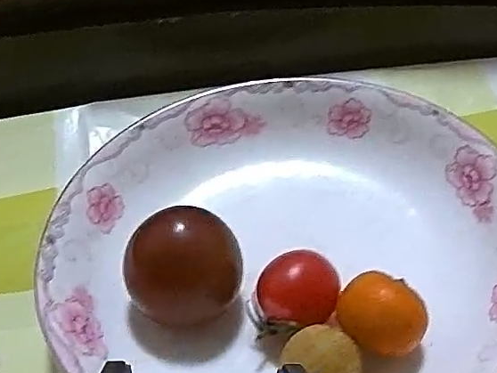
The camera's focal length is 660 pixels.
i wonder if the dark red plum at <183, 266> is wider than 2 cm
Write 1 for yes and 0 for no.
1
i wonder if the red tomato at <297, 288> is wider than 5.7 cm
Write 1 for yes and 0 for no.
0
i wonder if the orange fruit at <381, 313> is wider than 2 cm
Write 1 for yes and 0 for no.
1
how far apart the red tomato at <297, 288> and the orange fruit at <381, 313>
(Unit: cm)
3.0 cm.
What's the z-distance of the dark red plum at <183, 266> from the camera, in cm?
21.8 cm.
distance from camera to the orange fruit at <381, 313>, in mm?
201 mm.
